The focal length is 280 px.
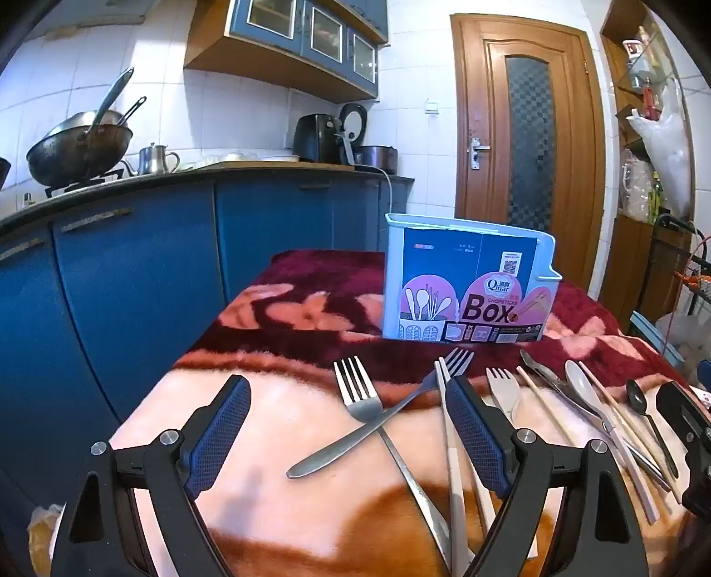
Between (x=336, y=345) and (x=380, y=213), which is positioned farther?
(x=380, y=213)

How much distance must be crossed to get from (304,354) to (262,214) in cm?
57.1

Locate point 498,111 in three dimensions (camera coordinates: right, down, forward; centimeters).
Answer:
(77.0, -96.4, 114.0)

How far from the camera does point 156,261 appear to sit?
46.7 centimetres

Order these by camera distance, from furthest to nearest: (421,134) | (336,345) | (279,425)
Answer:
(421,134) > (336,345) > (279,425)

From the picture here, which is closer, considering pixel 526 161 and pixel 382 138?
pixel 526 161

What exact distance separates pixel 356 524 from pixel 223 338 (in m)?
0.214

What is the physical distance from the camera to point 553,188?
1.149m

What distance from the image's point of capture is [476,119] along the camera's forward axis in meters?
1.220

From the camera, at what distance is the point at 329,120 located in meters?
1.108

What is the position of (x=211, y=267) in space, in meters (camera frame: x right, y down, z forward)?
(-0.337, -0.053, 0.597)

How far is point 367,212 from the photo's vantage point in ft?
3.951

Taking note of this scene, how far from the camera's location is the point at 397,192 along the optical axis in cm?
146.6

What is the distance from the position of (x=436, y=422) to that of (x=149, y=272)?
568mm

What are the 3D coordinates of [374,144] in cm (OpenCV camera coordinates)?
(11.8, -89.9, 158.0)

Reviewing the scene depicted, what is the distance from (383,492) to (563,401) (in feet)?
0.531

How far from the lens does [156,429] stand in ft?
0.456

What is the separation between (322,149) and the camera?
1133mm

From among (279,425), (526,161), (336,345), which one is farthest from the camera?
(526,161)

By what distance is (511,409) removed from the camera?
0.164 m

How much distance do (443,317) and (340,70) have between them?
1.410 meters

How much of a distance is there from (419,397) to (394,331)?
9.0 centimetres

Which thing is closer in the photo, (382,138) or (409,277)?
(409,277)
